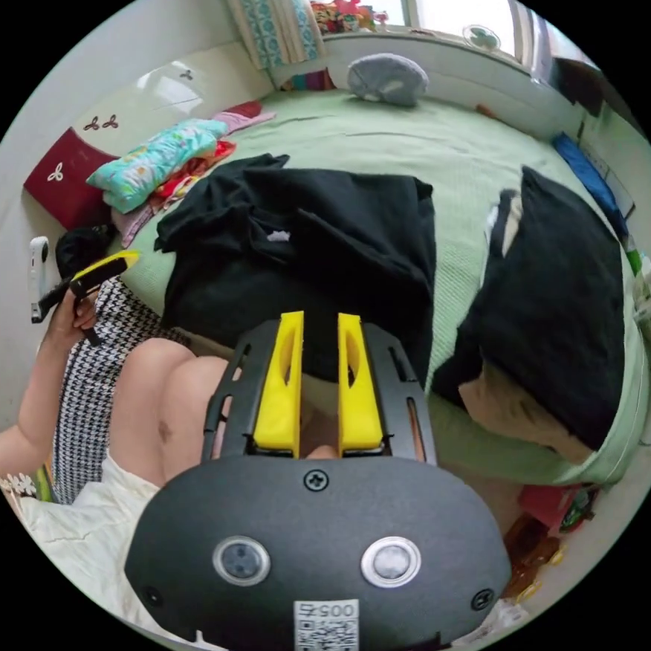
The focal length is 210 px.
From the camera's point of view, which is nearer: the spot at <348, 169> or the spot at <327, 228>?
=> the spot at <327, 228>
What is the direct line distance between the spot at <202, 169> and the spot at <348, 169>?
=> 539 millimeters
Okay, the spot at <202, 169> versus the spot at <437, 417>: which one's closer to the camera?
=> the spot at <437, 417>
